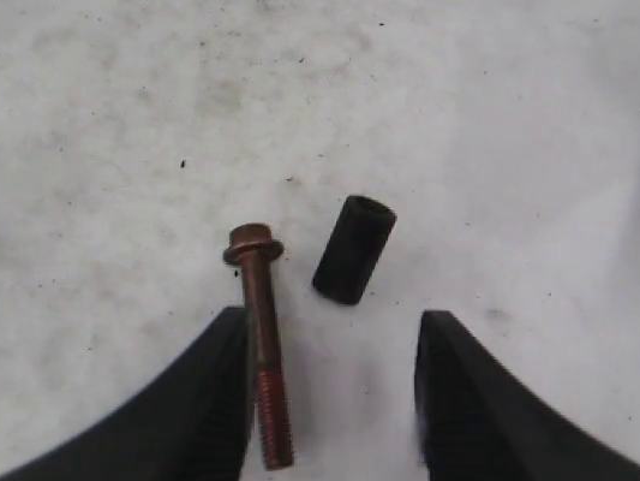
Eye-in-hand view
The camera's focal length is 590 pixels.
Query: Let me know the depth of point <64, 142>. Report lengths in centimeters. No need to be exact. Don't use digits.
Result: twenty-two centimetres
Query: Is the black sleeve at <354, 249> more than 40 centimetres from where the picture was taken? True or false?
Result: false
Query: In terms of depth, which comes first from the camera: point <447, 10> or point <429, 433>?
Result: point <429, 433>
Query: Estimate depth: point <223, 170>. Report lengths in centimeters. No need to be exact. Don't use digits.
Result: twenty-two centimetres
Query: Distance, point <223, 170> to the black sleeve at <354, 249>, in centimeters? No need to be exact. Don't use digits.
Result: six centimetres
